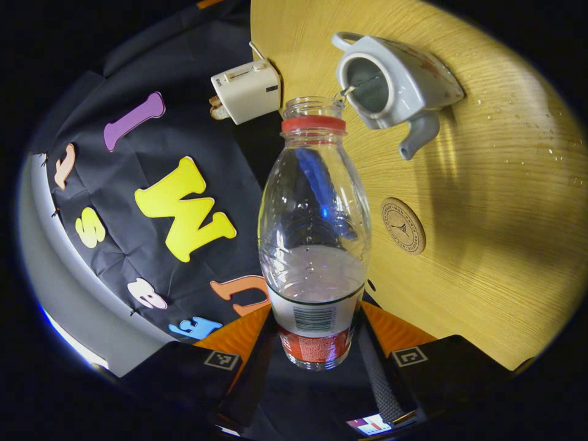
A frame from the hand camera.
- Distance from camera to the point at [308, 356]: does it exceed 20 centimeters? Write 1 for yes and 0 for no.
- 0
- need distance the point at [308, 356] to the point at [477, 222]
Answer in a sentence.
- The point at [477, 222] lies at a distance from the point at [308, 356] of about 19.2 centimeters.
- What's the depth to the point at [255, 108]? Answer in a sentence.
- Looking through the camera, the point at [255, 108] is about 39.6 centimeters away.
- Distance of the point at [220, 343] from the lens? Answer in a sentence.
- The estimated depth of the point at [220, 343] from the camera is 8.2 centimeters.
